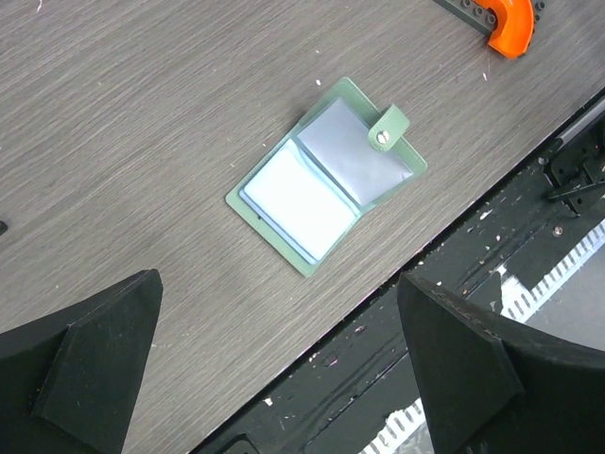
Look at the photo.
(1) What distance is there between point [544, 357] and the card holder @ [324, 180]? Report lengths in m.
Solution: I get 0.311 m.
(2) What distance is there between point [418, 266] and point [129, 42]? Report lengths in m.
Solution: I get 0.333 m.
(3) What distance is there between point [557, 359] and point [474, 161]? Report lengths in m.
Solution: I get 0.398 m.
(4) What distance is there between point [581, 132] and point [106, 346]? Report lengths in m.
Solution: I get 0.527 m.
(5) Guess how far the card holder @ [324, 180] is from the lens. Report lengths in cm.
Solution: That's 37.4 cm.
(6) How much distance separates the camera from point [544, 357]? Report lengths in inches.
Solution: It's roughly 2.8 in from the lens.
